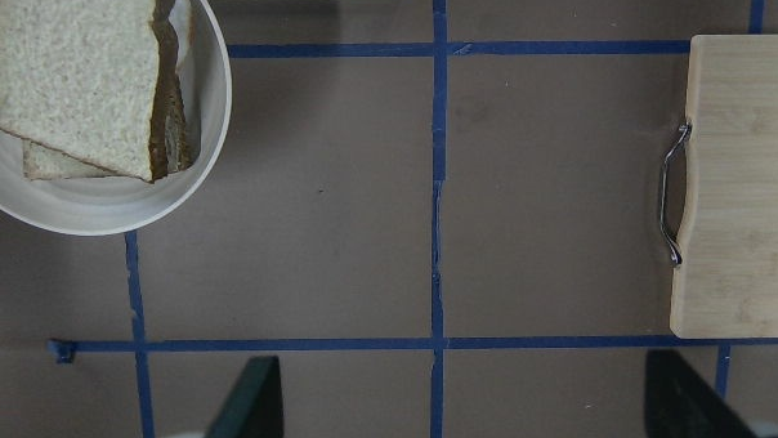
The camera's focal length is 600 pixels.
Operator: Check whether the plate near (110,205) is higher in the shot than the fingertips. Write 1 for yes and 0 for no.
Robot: 1.
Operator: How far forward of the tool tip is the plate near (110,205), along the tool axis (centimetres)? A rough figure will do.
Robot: 21 centimetres.
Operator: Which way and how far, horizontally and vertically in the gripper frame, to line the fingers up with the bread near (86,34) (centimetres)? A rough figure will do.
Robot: Left: 19 centimetres, up: 11 centimetres.
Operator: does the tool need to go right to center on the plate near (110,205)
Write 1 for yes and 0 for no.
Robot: 0
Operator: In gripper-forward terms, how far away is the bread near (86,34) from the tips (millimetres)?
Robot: 175 millimetres.
